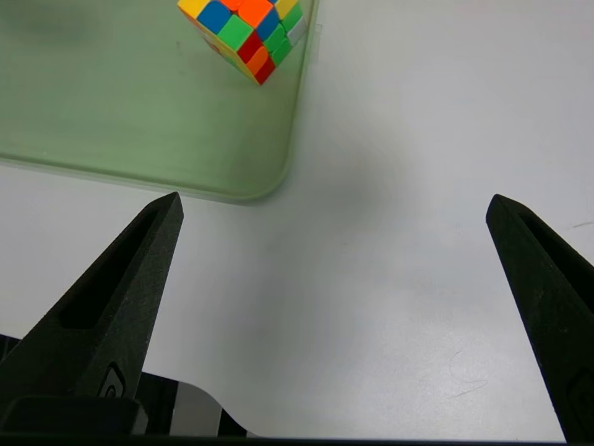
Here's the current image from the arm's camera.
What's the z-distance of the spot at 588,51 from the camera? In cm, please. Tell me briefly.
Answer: The spot at 588,51 is at a depth of 26.9 centimeters.
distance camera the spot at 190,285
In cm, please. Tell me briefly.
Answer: The camera sees the spot at 190,285 at a depth of 30.7 centimeters.
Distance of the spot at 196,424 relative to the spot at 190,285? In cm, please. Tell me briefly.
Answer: The spot at 196,424 lies at a distance from the spot at 190,285 of about 10.9 centimeters.
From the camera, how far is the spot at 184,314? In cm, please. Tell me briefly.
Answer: The distance from the camera to the spot at 184,314 is 30.6 centimeters.
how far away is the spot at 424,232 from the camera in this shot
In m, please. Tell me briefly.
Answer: The spot at 424,232 has a depth from the camera of 0.279 meters.
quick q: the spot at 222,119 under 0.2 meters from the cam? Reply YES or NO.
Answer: NO
